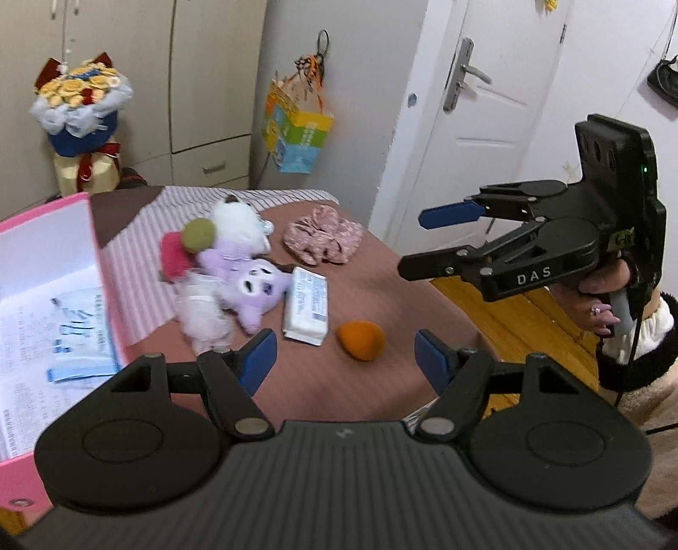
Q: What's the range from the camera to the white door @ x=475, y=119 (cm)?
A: 87.9
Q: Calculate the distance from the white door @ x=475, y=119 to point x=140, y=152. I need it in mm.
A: 1097
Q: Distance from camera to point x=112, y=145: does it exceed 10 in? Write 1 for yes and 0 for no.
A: 1
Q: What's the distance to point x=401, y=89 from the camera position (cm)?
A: 65.5
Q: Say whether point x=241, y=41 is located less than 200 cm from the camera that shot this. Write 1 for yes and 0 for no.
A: 1
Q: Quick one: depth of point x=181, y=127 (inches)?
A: 36.0
